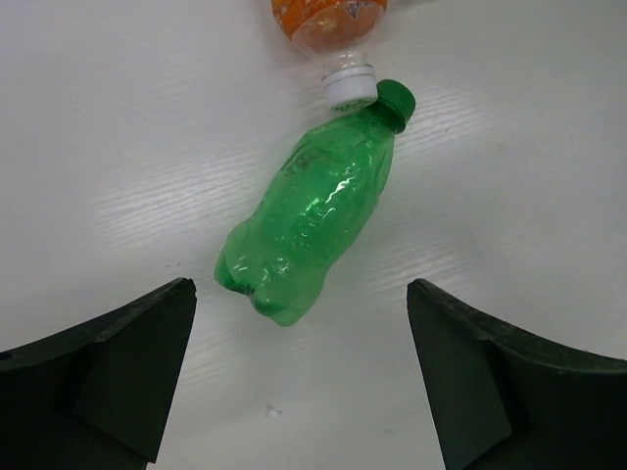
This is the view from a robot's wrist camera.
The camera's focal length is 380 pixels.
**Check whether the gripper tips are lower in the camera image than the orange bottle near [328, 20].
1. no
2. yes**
2.

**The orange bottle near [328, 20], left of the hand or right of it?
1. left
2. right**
2.

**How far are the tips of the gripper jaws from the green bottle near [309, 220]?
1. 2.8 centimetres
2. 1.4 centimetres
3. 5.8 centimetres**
3.

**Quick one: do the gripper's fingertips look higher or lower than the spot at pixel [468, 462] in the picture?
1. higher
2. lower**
1.

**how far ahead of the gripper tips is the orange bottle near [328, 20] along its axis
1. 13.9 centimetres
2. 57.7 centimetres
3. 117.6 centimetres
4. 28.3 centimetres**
1.

